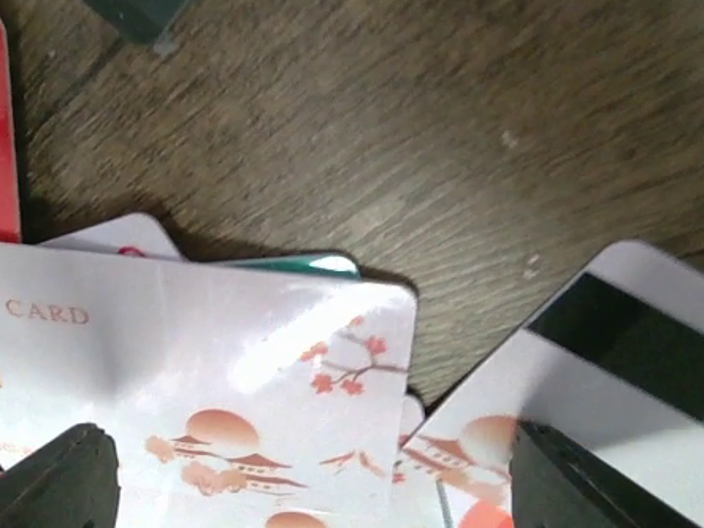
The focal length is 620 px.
estimated 3D distance, the surface at (192, 367) to the surface at (321, 292)	2.7 centimeters
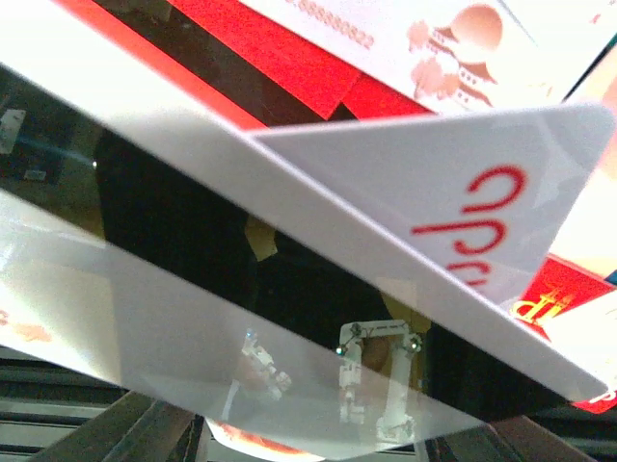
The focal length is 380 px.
estimated 3D distance, the surface at (614, 231) to the surface at (580, 259)	1.2 centimeters
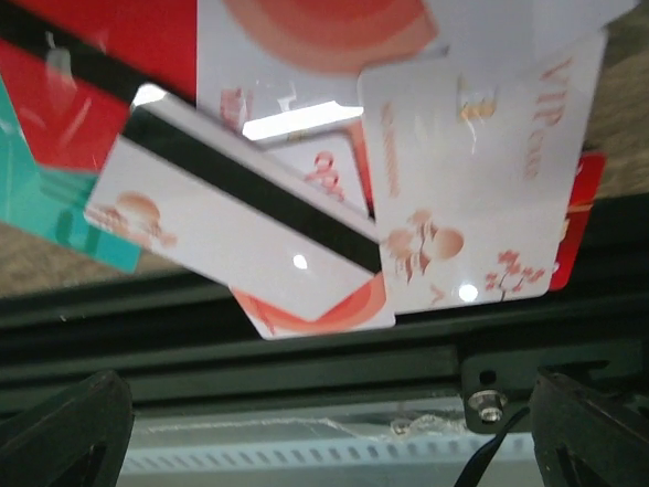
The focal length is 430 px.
estimated 3D distance, the surface at (106, 141) to the surface at (255, 356)	11.1 centimeters
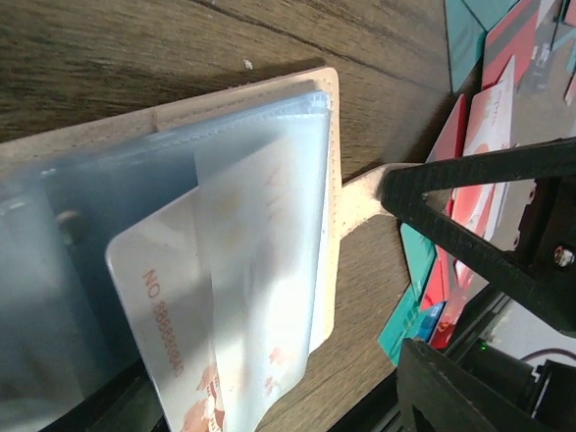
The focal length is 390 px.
estimated 3D distance, the surface at (563, 380) to the surface at (180, 405)	41.4 centimeters
